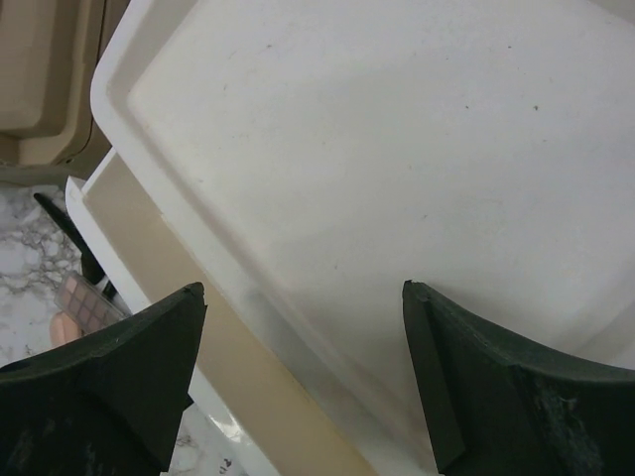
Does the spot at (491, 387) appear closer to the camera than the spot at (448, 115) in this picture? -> Yes.
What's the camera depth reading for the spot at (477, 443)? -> 8.1 cm.
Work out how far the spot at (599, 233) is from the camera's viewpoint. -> 13.3 cm.
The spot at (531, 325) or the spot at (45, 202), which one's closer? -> The spot at (531, 325).
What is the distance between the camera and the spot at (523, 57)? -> 14.7 cm.
